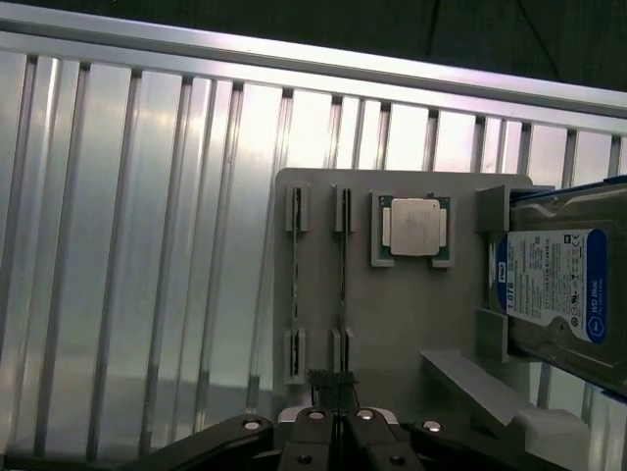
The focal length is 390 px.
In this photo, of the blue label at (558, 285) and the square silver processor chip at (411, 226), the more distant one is the square silver processor chip.
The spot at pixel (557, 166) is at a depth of three hundred nineteen millimetres.
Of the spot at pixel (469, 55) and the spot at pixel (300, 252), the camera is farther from the spot at pixel (469, 55).
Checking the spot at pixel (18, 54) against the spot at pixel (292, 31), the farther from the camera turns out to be the spot at pixel (292, 31).
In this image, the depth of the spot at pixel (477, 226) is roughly three hundred six millimetres.
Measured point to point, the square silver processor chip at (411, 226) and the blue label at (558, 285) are one hundred three millimetres apart.
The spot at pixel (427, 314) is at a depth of three hundred three millimetres.
